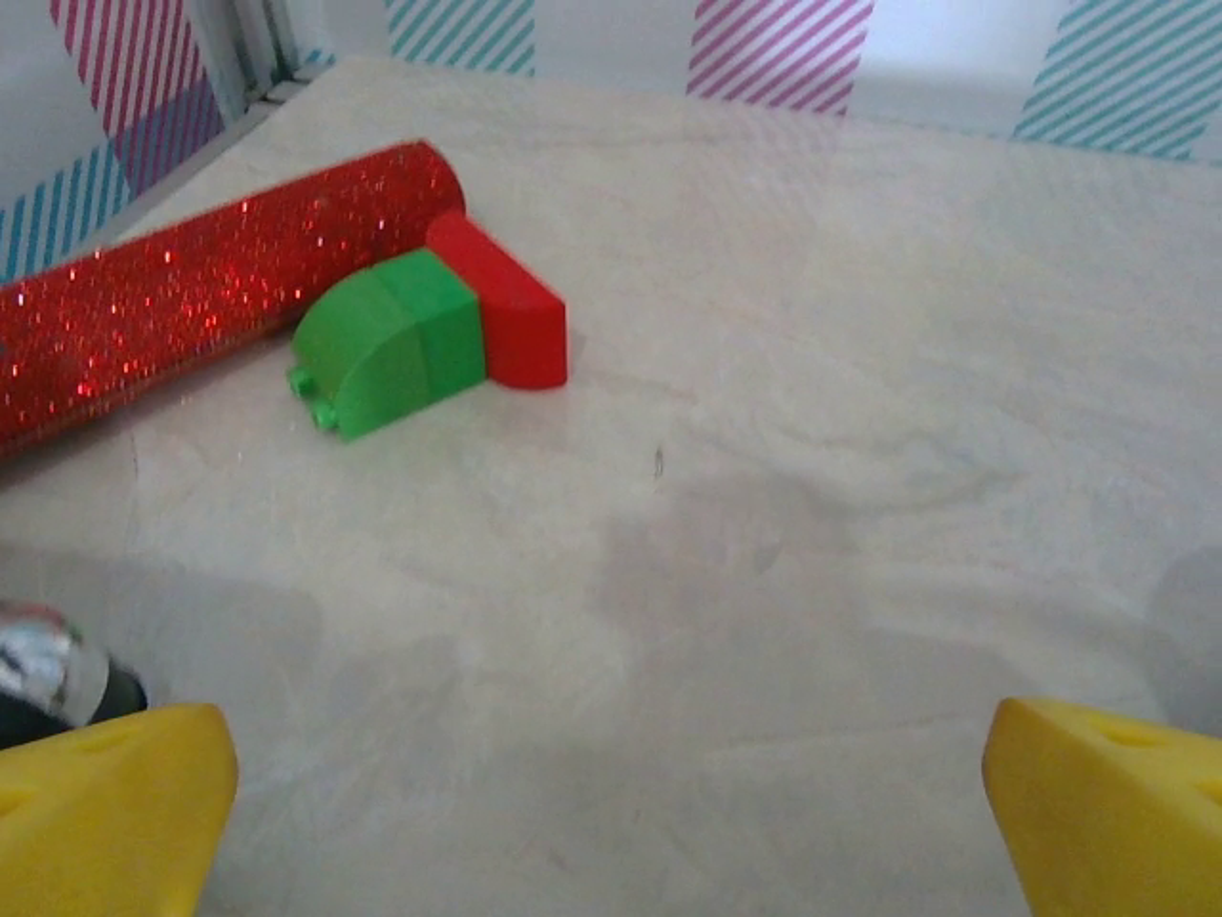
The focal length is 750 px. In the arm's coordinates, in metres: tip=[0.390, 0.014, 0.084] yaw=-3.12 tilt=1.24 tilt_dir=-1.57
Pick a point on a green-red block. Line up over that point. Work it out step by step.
Green-red block: pixel (430, 335)
Going straight down, the gripper lands at: (583, 899)
Gap right in the image ≈ -0.045 m
Gap up in the image ≈ 0.134 m
Image right, in the arm's axes = (cos(yaw), sin(yaw)) = (cos(-3.12), sin(-3.12)) = (-1.000, -0.022)
Image up, in the arm's axes = (-sin(yaw), cos(yaw)) = (0.022, -1.000)
Move = gap right × image right + gap up × image up = -0.045 × (-1.000, -0.022) + 0.134 × (0.022, -1.000) = (0.048, -0.133) m
Target = tip + move = (0.390, 0.014) + (0.048, -0.133) = (0.438, -0.119) m
Length of the move = √(0.048² + (-0.133)²) = 0.141 m
Lined up to begin with (within 0.02 m)? 0.141 ≥ 0.02, so no
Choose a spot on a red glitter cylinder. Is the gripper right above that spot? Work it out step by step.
Red glitter cylinder: pixel (191, 306)
Going straight down, the gripper lands at: (583, 899)
Gap right in the image ≈ -0.114 m
Gap up in the image ≈ 0.141 m
Image right, in the arm's axes = (cos(yaw), sin(yaw)) = (cos(-3.12), sin(-3.12)) = (-1.000, -0.022)
Image up, in the arm's axes = (-sin(yaw), cos(yaw)) = (0.022, -1.000)
Move = gap right × image right + gap up × image up = -0.114 × (-1.000, -0.022) + 0.141 × (0.022, -1.000) = (0.117, -0.138) m
Target = tip + move = (0.390, 0.014) + (0.117, -0.138) = (0.507, -0.124) m
Length of the move = √(0.117² + (-0.138)²) = 0.181 m
Lined up (within 0.02 m)? 0.181 ≥ 0.02, so no
